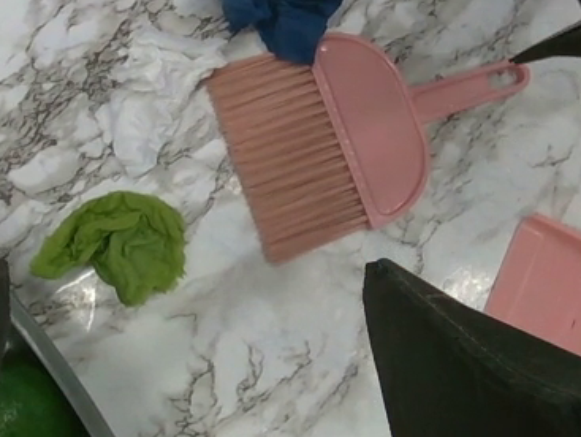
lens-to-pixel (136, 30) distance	14 inches
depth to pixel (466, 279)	15 inches
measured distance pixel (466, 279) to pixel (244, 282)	5 inches
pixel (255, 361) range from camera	14 inches
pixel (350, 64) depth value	15 inches
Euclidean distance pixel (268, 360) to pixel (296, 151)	5 inches
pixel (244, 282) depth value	14 inches
